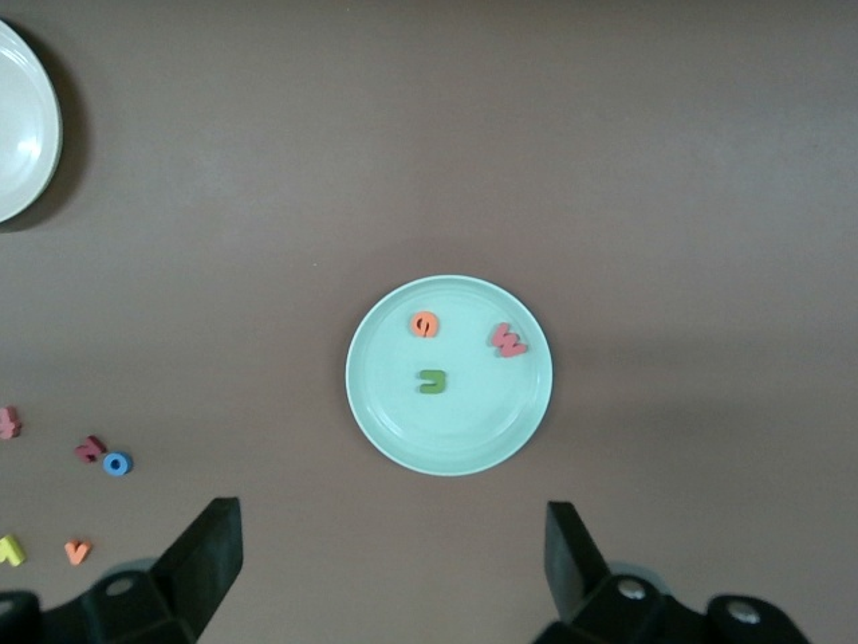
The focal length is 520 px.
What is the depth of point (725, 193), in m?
0.49
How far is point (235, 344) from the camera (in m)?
0.52
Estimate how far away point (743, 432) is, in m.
0.53
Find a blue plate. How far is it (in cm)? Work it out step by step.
Position in the image: (457, 430)
Edge pixels: (346, 375), (551, 375)
Span in the image = 551 - 346 = 205 px
Physical span ≈ 19.8 cm
Distance from the camera = focal length * physical span / span in the image = 520 * 19.8 / 205 = 50.2 cm
